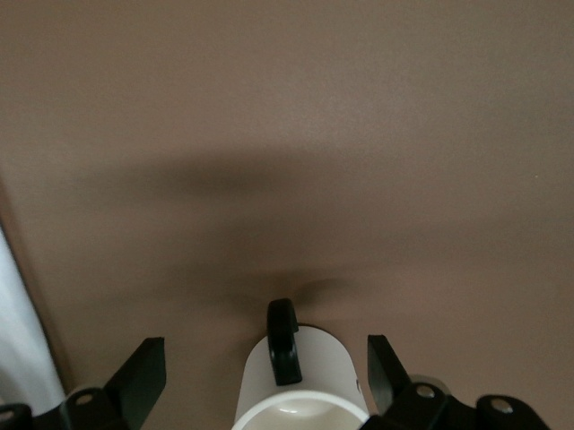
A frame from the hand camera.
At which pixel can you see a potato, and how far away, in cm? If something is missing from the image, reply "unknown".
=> unknown
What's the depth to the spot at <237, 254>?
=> It's roughly 26.4 centimetres from the lens.
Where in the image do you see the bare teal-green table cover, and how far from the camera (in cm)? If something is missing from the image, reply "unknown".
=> unknown
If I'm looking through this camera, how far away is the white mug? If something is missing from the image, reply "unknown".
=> About 21.0 centimetres.
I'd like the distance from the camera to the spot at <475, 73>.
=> Roughly 23.9 centimetres from the viewpoint.
